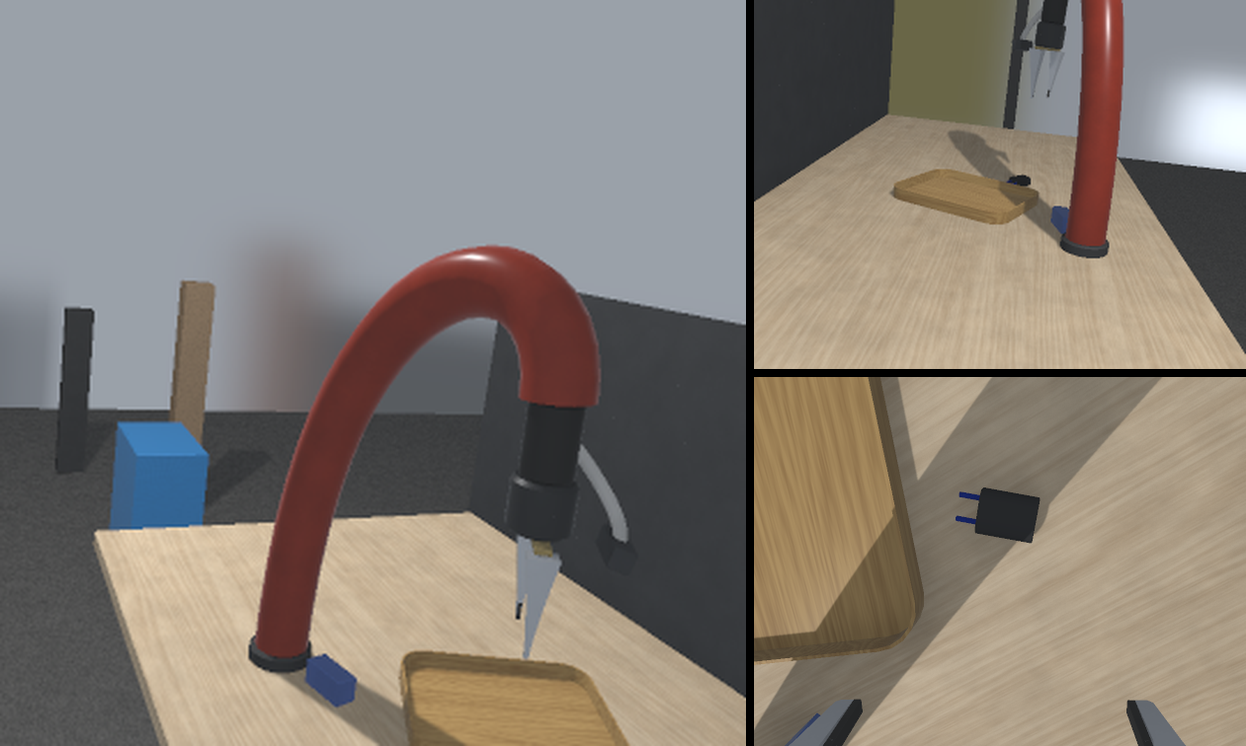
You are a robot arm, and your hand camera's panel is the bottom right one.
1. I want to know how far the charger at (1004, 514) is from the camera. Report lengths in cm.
30.3 centimetres
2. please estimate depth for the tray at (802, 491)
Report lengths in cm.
33.5 centimetres
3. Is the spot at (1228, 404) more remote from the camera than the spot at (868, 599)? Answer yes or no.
No
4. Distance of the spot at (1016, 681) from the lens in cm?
36.6 centimetres
